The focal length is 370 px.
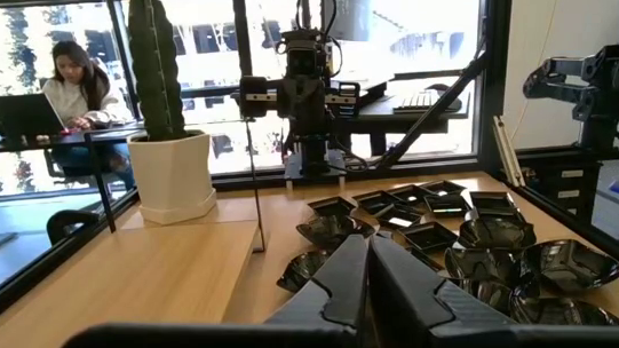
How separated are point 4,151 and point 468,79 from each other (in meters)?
2.168

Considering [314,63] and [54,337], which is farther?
[314,63]

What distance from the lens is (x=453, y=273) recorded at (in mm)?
394

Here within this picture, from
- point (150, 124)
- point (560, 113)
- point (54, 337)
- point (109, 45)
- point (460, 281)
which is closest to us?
point (54, 337)

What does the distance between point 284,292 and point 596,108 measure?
73.4 centimetres

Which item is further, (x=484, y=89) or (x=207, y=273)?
(x=484, y=89)

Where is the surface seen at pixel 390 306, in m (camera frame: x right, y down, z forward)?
(0.016, 0.027, 0.072)

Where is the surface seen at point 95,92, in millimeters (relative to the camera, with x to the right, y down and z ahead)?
(-1422, -543, 2548)

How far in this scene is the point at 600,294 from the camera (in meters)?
0.354

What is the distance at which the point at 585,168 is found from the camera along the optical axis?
0.734m

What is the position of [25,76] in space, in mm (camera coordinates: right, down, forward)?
(-2293, -789, 3125)

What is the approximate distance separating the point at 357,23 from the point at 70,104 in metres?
2.020

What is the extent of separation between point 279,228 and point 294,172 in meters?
0.209

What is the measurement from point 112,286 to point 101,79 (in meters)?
2.623

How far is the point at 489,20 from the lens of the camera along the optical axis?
26.29 inches

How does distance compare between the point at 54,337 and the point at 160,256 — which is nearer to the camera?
the point at 54,337

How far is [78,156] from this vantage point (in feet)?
7.044

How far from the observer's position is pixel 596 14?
7.857 ft

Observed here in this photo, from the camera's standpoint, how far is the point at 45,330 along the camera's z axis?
1.102 ft

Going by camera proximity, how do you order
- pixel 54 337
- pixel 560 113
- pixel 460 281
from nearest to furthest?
1. pixel 54 337
2. pixel 460 281
3. pixel 560 113

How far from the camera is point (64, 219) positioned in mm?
619

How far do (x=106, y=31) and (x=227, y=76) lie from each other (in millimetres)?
982

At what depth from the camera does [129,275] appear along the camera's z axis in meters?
0.412
